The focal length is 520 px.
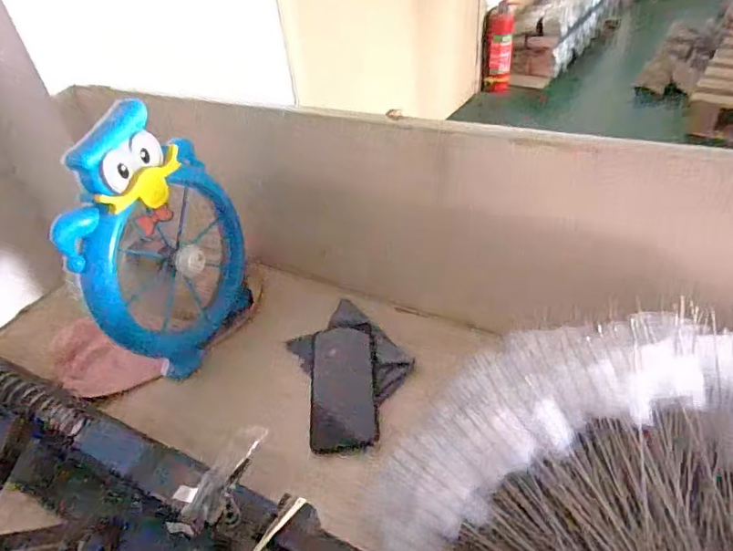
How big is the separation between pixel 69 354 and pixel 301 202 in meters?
0.378

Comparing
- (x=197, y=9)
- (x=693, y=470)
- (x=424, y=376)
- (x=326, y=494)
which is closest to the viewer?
(x=693, y=470)

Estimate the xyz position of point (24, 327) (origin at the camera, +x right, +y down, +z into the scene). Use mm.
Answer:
(-500, 75, 755)

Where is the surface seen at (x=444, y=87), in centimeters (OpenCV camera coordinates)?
(39.5, -95.5, 262.1)

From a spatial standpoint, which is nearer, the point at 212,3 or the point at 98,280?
the point at 98,280

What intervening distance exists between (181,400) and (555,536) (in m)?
0.484

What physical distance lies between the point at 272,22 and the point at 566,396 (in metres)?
1.413

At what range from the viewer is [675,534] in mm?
397

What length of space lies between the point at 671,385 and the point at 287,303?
497 millimetres

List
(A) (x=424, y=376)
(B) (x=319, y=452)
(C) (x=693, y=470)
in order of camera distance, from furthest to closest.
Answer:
(A) (x=424, y=376), (B) (x=319, y=452), (C) (x=693, y=470)

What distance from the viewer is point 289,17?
1573 mm

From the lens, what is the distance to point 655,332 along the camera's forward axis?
0.411 metres

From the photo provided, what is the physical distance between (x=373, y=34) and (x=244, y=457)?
6.784 feet

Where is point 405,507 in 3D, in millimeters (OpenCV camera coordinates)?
(33, 198, 441)

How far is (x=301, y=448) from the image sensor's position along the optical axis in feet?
1.859

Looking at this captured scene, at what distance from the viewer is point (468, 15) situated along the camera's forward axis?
264.0cm

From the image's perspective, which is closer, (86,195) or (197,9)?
(86,195)

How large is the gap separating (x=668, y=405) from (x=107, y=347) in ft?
2.224

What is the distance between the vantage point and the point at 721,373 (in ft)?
1.296

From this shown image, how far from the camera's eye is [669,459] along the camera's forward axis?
0.403 m

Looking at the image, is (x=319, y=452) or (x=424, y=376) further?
(x=424, y=376)

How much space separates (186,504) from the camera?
0.361 metres

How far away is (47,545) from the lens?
1.264 feet
